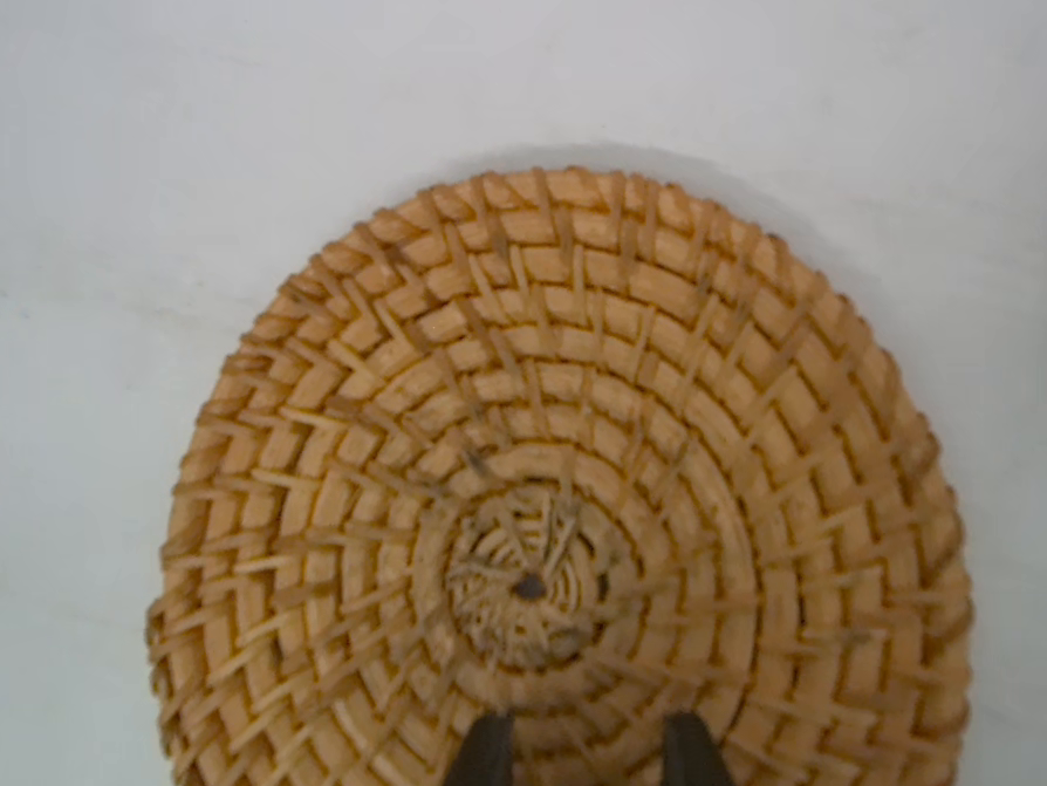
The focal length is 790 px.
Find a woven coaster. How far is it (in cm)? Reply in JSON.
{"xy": [556, 411], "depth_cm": 10.1}
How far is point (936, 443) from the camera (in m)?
0.096
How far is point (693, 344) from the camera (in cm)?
9.9
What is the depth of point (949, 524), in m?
0.092
